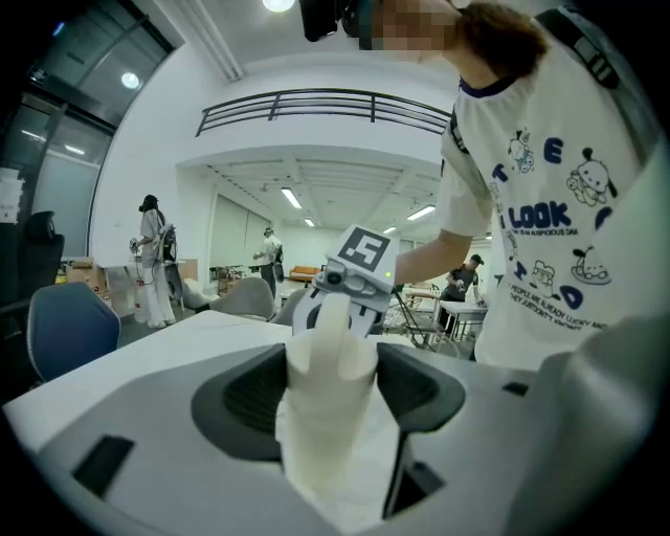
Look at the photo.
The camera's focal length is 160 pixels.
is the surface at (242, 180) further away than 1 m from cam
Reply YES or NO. YES.
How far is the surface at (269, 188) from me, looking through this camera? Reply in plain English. 3.66 m, roughly.
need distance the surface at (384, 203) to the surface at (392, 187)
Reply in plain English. Around 0.77 m, point to point.
